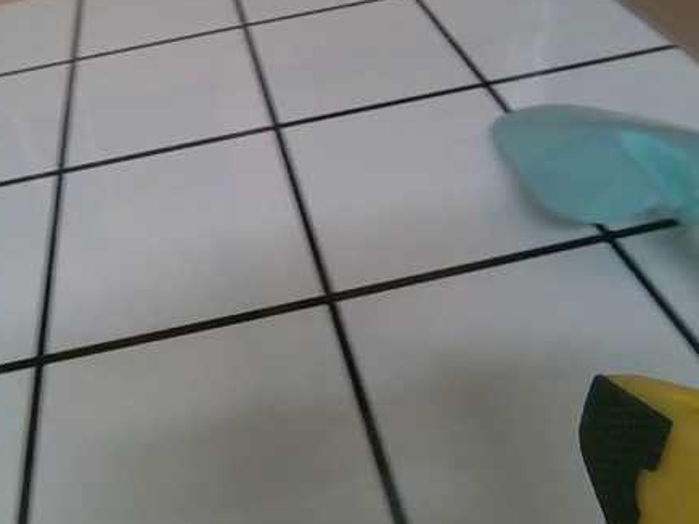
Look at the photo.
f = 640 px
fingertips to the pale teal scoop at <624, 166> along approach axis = 0.126m.
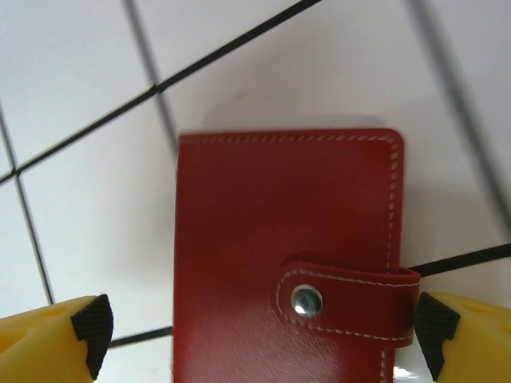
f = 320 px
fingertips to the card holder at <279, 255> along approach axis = 0.014m.
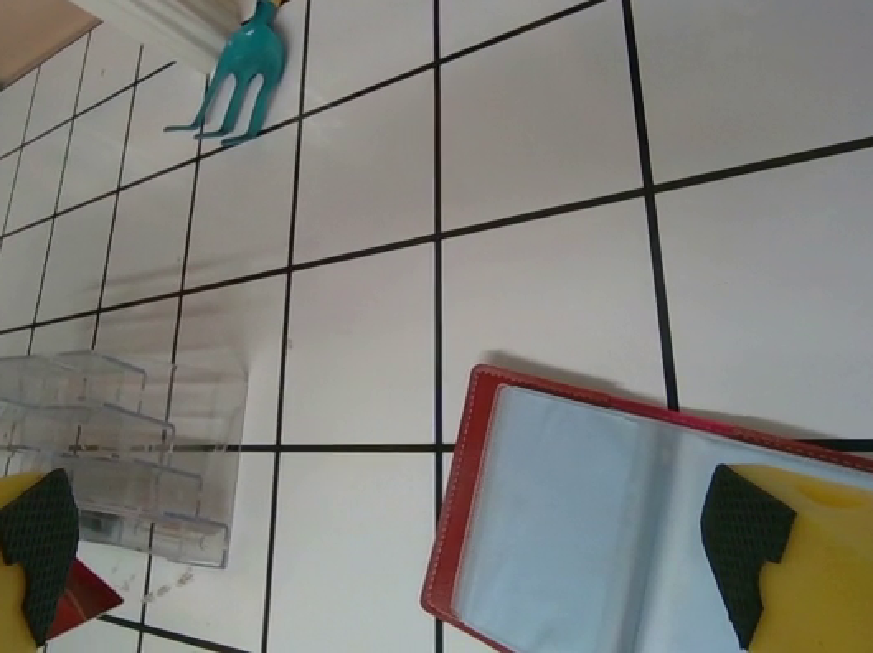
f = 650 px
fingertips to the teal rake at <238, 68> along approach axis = 0.396m.
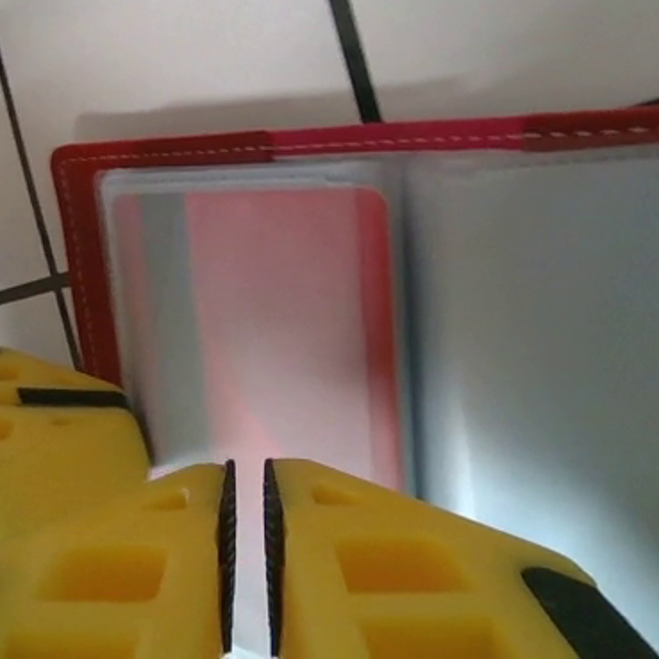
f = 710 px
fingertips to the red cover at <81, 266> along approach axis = 0.073m.
